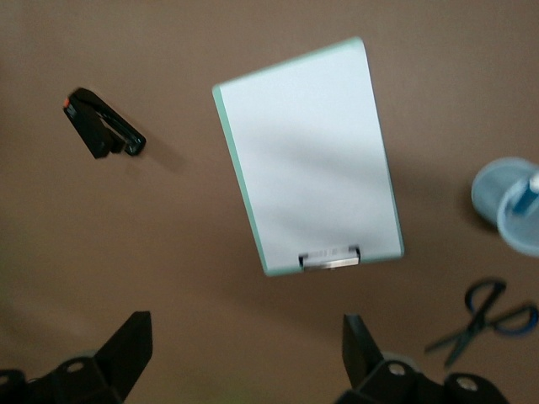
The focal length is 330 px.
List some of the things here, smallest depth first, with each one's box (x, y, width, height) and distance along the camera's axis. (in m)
- blue plastic cup: [472, 157, 67, 100], 0.350 m
- green clipboard: [213, 38, 190, 237], 0.472 m
- black scissors: [425, 279, 114, 89], 0.476 m
- black stapler: [63, 88, 83, 71], 0.476 m

